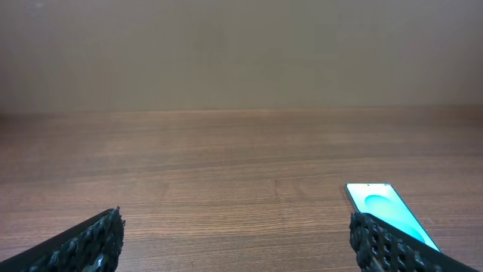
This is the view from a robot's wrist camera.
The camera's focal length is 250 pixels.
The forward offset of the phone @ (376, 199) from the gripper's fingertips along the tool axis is 0.19 m.
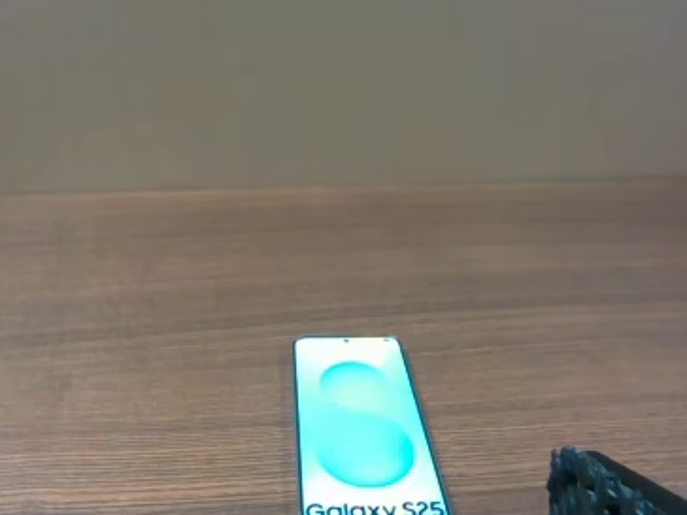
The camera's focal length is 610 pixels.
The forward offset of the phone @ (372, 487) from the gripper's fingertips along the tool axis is 0.15 m.
